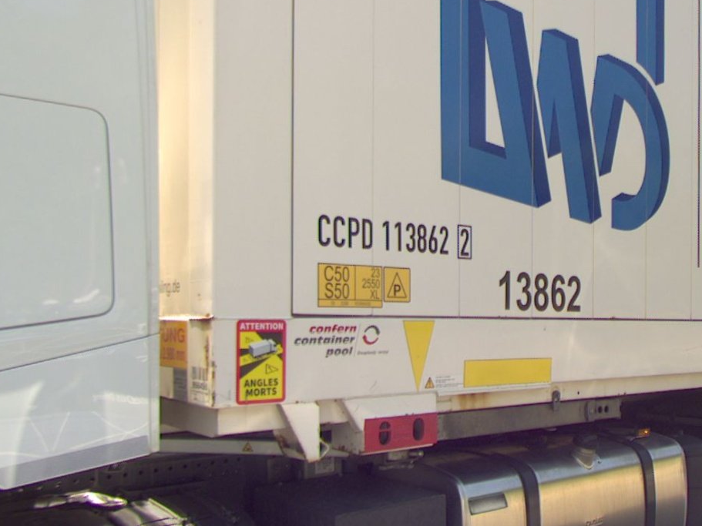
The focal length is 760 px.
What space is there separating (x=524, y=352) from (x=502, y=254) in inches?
16.0

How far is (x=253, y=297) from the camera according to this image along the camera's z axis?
2454 mm

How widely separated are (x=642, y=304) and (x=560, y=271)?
674mm

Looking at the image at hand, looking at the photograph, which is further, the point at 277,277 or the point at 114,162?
the point at 277,277

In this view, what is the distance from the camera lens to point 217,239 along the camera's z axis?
7.87ft

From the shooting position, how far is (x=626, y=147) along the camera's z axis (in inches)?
138

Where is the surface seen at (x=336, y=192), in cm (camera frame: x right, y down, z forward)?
(-4, -23, 262)

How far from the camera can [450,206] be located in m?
2.90

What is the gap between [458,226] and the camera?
9.26 ft

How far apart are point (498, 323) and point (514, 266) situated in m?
0.24

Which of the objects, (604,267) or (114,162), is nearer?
(114,162)

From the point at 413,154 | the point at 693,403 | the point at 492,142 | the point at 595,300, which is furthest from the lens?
the point at 693,403

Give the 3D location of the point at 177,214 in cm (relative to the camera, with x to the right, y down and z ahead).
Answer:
(-50, -13, 231)

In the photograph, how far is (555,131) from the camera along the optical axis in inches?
127

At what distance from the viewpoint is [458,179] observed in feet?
9.65

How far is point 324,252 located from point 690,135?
7.55 ft

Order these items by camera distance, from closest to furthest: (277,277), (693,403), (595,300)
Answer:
(277,277), (595,300), (693,403)

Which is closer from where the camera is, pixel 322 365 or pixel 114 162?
pixel 114 162

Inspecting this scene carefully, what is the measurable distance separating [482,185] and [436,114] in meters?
0.33

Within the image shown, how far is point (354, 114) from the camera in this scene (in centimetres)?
267

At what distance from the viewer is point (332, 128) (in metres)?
2.63

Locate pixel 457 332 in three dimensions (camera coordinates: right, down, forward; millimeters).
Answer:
(403, 253, 2866)

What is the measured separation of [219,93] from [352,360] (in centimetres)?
93
